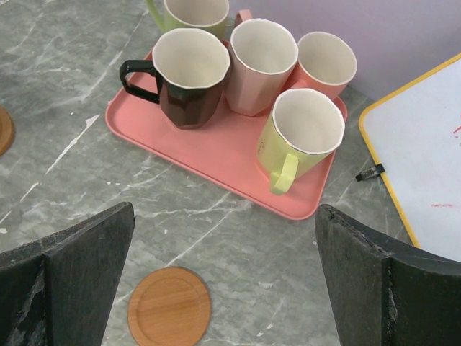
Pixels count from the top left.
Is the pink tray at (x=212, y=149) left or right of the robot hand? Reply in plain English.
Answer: Relative to the end effector, the pink tray falls on the left.
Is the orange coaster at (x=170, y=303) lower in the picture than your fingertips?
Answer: Yep.
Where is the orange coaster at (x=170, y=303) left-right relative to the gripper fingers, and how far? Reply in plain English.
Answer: Taken left-right from the claw, the orange coaster at (x=170, y=303) is located 67 mm left.
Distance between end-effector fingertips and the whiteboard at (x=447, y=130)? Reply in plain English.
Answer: Measured from the fingertips, the whiteboard is 360 mm away.
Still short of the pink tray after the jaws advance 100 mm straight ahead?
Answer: yep
